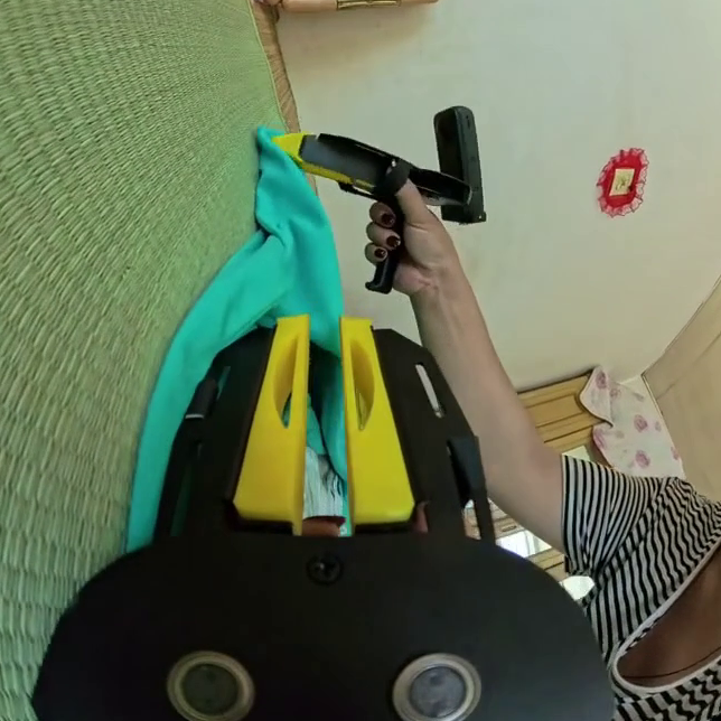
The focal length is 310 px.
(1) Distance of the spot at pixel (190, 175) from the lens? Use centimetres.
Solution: roughly 11.2 cm
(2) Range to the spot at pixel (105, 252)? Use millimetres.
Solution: roughly 65 mm
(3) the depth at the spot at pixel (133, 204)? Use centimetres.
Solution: roughly 7.5 cm
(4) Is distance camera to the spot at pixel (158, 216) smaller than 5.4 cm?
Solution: no
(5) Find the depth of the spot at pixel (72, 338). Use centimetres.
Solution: roughly 5.3 cm
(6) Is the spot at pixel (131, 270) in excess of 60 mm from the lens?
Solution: yes
